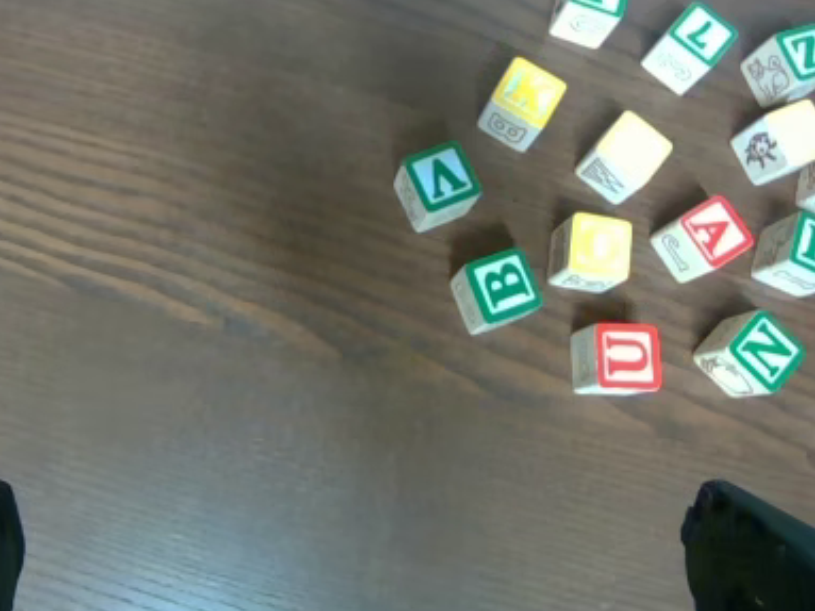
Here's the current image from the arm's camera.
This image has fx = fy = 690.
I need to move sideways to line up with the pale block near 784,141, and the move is 0.224 metres right.
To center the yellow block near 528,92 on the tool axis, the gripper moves 0.091 metres right and 0.003 metres up.
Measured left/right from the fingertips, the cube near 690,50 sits 0.180 metres right.
